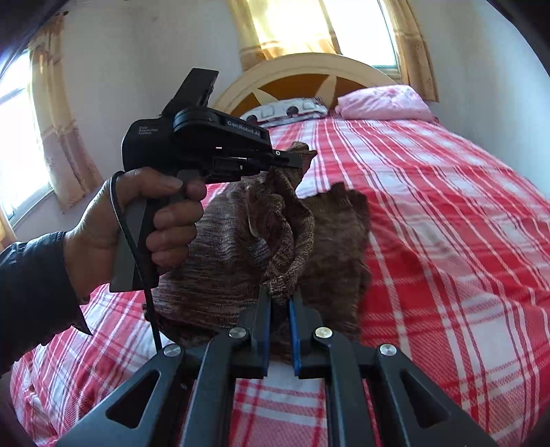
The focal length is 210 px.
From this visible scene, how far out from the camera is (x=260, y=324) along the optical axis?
0.285 feet

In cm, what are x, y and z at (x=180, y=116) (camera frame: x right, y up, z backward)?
(-6.9, 8.5, -12.1)

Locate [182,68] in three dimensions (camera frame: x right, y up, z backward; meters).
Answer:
(-0.897, 1.576, -1.359)

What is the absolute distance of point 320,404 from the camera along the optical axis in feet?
0.339

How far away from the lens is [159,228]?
0.469 feet

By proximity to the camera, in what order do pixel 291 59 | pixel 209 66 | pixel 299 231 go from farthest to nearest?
pixel 209 66 → pixel 291 59 → pixel 299 231

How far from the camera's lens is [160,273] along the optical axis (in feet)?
0.477

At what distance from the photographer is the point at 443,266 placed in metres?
0.169

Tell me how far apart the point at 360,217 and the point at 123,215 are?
249 mm

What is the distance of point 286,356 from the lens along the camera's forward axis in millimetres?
136

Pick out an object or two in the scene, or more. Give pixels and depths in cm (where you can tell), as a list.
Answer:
- curved headboard [303,74]: 126.3 cm
- bedspread [447,213]: 23.9 cm
- patterned pillow [288,110]: 120.1 cm
- brown knitted garment [240,261]
- dark sleeve [31,289]
- pink pillow [382,102]: 93.1 cm

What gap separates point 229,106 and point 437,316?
1928 mm

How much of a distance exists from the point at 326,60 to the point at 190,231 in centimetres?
171.0

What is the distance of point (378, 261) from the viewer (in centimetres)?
20.2

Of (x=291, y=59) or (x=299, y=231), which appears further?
(x=291, y=59)

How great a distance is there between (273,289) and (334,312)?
0.054m

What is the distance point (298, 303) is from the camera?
4.16 inches

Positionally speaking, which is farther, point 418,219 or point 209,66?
point 209,66
